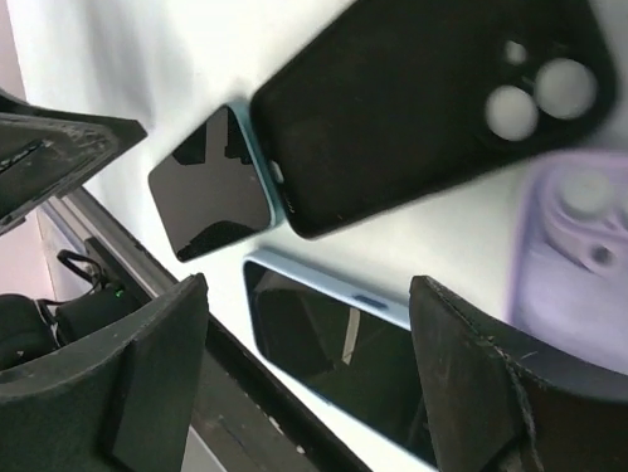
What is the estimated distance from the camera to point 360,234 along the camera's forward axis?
226 mm

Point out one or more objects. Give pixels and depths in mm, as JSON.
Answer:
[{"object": "lilac case", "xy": [622, 264], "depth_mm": 145}, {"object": "light-blue case", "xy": [345, 358], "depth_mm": 244}]

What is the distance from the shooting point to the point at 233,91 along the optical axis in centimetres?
26.3

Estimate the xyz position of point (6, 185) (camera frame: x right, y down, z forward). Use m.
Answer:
(-0.152, -0.025, 0.241)

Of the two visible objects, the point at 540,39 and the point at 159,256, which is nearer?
the point at 540,39

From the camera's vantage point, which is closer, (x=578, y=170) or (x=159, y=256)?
(x=578, y=170)

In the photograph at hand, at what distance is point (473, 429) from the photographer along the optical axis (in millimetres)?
92

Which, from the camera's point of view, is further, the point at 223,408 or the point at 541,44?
the point at 223,408

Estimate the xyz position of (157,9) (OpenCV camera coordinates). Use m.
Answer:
(-0.095, -0.138, 0.295)

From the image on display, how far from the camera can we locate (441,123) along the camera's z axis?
0.173 m

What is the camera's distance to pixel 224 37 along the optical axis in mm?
255

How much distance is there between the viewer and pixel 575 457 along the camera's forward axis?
5.7 centimetres

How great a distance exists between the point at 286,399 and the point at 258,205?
0.499ft

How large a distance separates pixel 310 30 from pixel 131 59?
185 millimetres

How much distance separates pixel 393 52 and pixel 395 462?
20.4cm

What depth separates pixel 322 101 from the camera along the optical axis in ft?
0.692

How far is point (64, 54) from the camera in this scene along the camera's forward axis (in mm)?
433

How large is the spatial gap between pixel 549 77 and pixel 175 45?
223 mm
